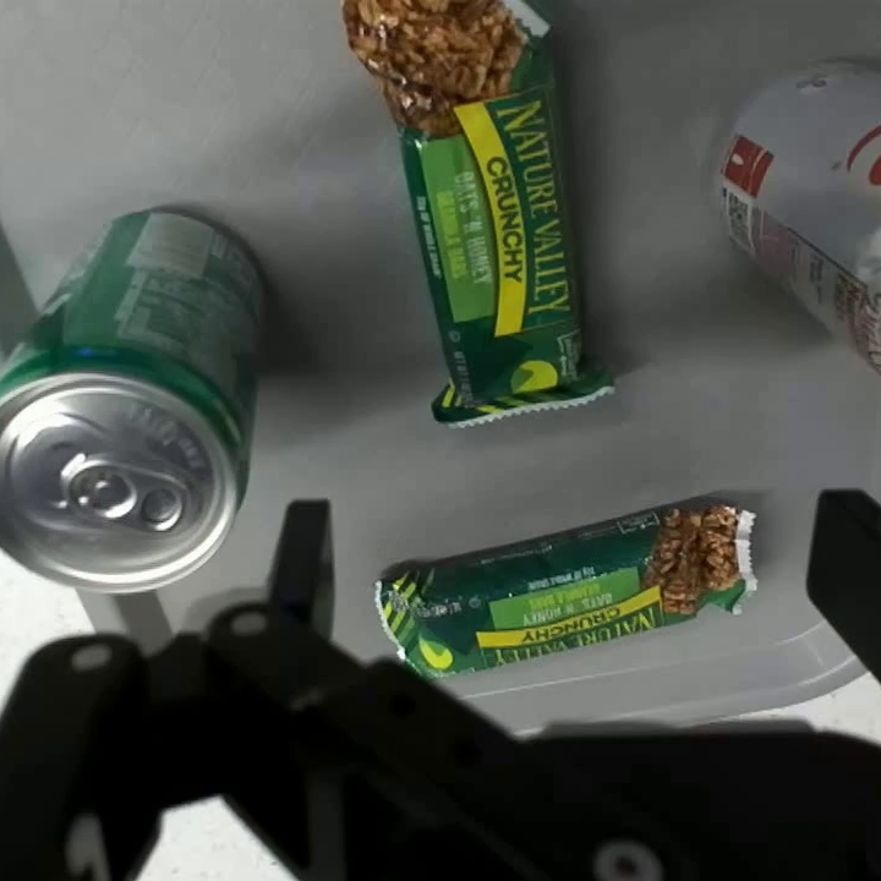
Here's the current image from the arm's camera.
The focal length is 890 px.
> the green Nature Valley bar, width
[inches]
1.7 inches
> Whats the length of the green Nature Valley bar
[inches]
5.3 inches
